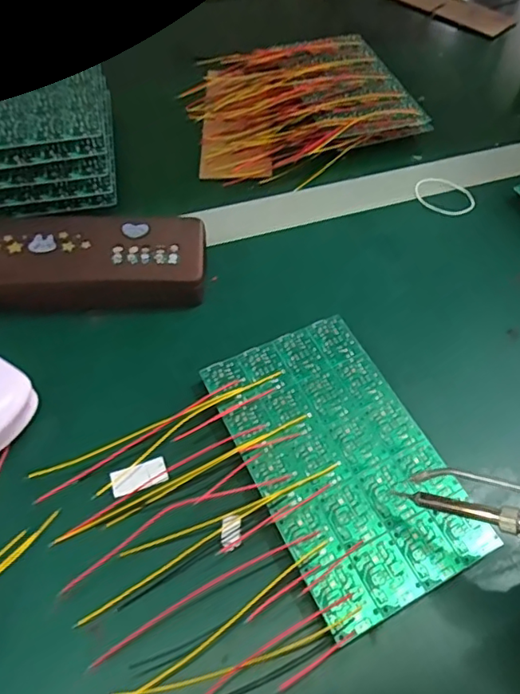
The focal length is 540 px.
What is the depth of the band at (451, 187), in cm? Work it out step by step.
Opposite edges: (414, 185), (474, 209)
True span: about 5.5 cm
Apparent span = sqrt((474 - 414)^2 + (209 - 185)^2) = 65 px
Depth = focal length * true span / apparent span = 540 * 5.5 / 65 = 45.7 cm
